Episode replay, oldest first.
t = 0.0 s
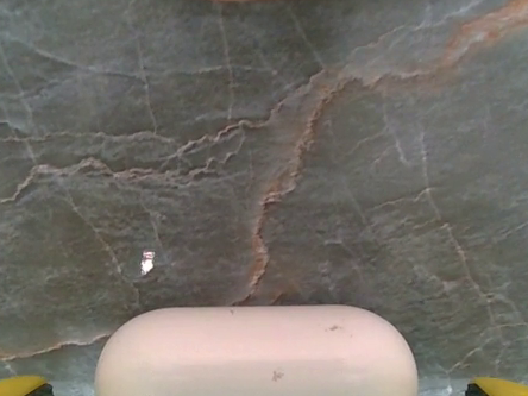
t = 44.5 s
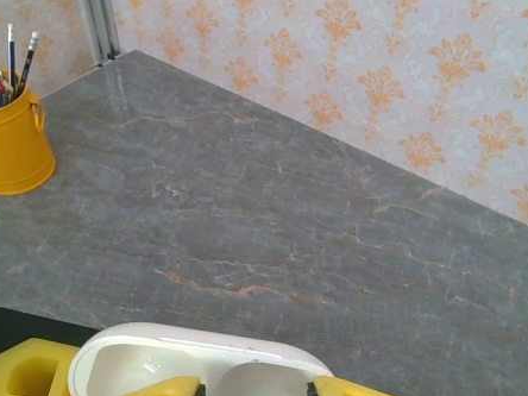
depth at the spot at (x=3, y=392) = 10.4 cm
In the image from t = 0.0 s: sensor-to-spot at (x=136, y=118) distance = 8.2 cm
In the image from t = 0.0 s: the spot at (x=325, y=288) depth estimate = 9.3 cm
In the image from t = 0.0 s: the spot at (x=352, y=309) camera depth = 8.6 cm
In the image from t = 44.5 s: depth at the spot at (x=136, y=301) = 45.9 cm
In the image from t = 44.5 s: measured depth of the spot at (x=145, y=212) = 54.4 cm
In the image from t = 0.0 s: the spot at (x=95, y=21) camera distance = 7.7 cm
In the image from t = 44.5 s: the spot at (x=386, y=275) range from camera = 49.5 cm
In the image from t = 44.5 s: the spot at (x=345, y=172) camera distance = 60.8 cm
